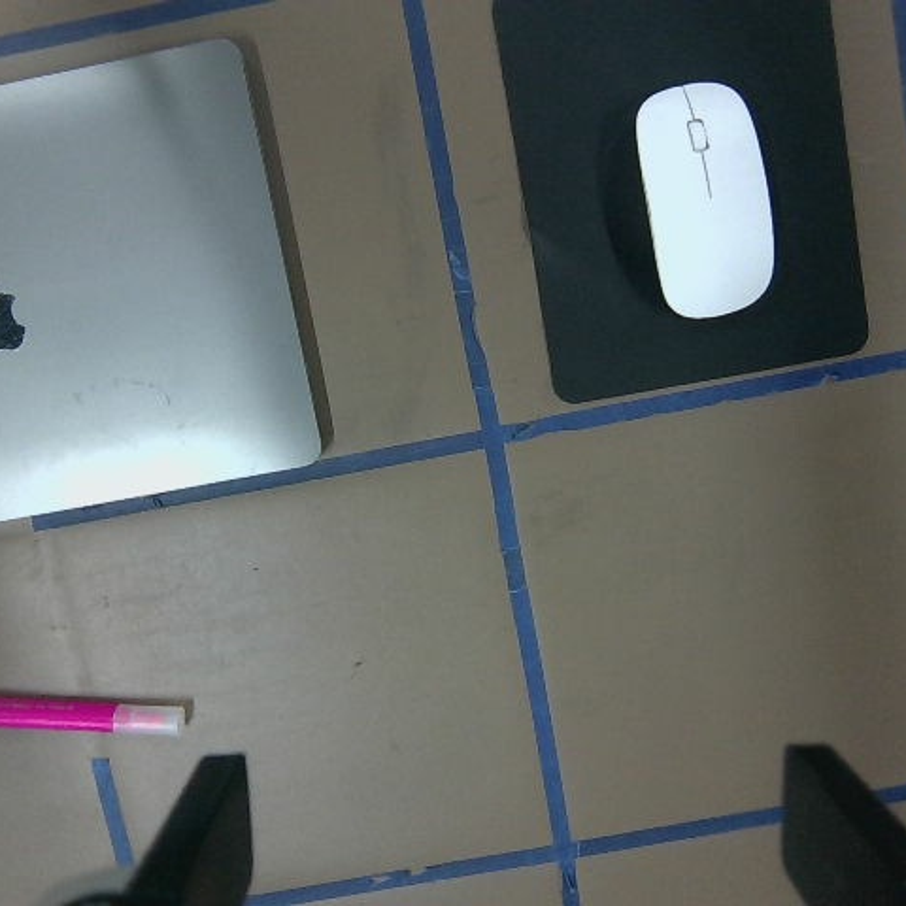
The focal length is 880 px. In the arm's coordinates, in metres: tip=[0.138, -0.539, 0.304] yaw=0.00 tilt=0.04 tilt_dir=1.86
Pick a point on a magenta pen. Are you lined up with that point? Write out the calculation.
Magenta pen: at (78, 716)
Spot straight below the gripper: (476, 517)
Error right in the image ≈ -0.218 m
Error up in the image ≈ -0.104 m
Image right, in the arm's axes = (cos(yaw), sin(yaw)) = (cos(0.00), sin(0.00)) = (1.000, 0.000)
Image up, in the arm's axes = (-sin(yaw), cos(yaw)) = (0.000, 1.000)
Move = error right × image right + error up × image up = -0.218 × (1.000, 0.000) + (-0.104) × (0.000, 1.000) = (-0.218, -0.104) m
Goal = tip + move = (0.138, -0.539) + (-0.218, -0.104) = (-0.080, -0.643) m
Length of the move = √((-0.218)² + (-0.104)²) = 0.242 m
Lined up (within 0.02 m)? 0.242 ≥ 0.02, so no
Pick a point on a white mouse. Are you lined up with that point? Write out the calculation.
White mouse: at (695, 133)
Spot straight below the gripper: (476, 517)
Error right in the image ≈ 0.107 m
Error up in the image ≈ 0.188 m
Image right, in the arm's axes = (cos(yaw), sin(yaw)) = (cos(0.00), sin(0.00)) = (1.000, 0.000)
Image up, in the arm's axes = (-sin(yaw), cos(yaw)) = (0.000, 1.000)
Move = error right × image right + error up × image up = 0.107 × (1.000, 0.000) + 0.188 × (0.000, 1.000) = (0.107, 0.188) m
Goal = tip + move = (0.138, -0.539) + (0.107, 0.188) = (0.245, -0.351) m
Length of the move = √(0.107² + 0.188²) = 0.216 m
Lined up (within 0.02 m)? 0.216 ≥ 0.02, so no
